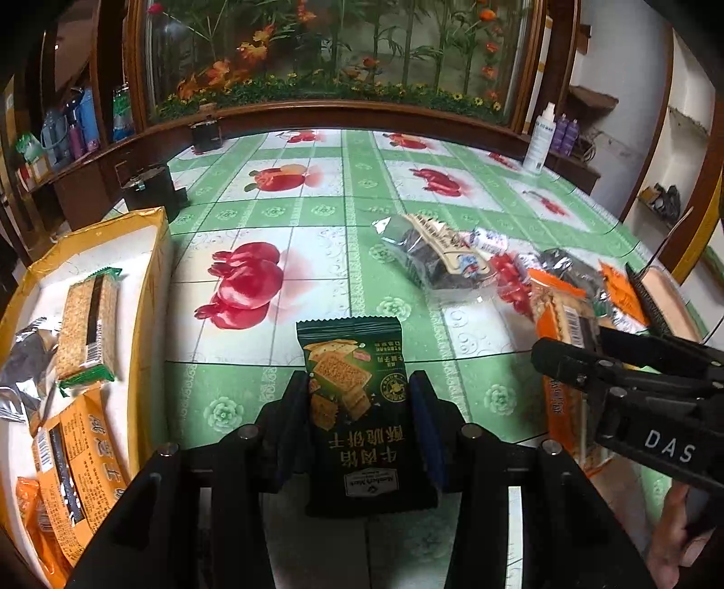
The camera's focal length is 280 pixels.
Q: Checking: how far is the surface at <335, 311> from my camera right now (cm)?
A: The camera sees the surface at <335, 311> at a depth of 17.6 cm.
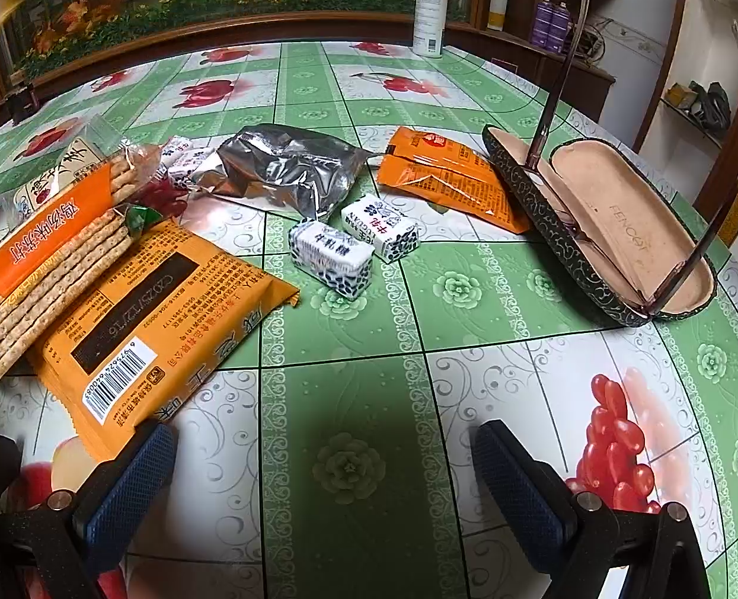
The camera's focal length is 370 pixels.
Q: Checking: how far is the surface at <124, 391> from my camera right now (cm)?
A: The camera sees the surface at <124, 391> at a depth of 9.4 cm.
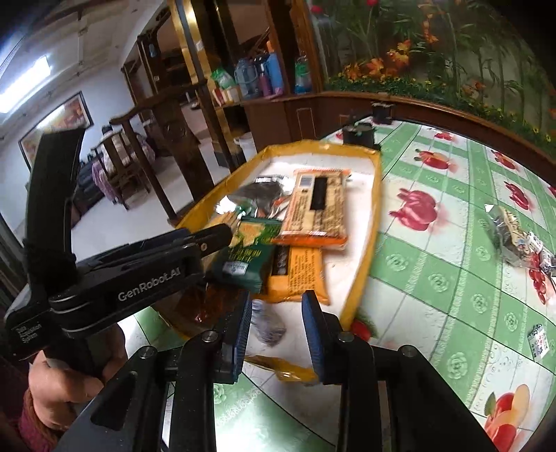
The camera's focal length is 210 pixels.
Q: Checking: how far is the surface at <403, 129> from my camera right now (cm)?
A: The camera sees the surface at <403, 129> at a depth of 42.7 cm.
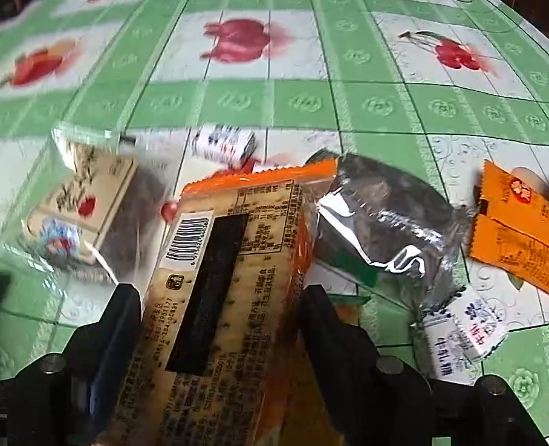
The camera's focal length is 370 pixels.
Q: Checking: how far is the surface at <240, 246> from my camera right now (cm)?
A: The camera sees the surface at <240, 246> at a depth of 12.0 cm.
